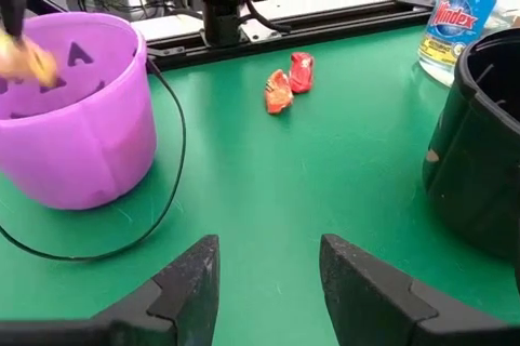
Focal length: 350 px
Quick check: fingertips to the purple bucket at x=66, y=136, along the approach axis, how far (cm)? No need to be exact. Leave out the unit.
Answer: 16
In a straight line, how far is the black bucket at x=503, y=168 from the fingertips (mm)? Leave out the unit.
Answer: 216
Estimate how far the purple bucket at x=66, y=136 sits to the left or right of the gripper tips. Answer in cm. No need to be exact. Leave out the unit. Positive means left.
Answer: 14
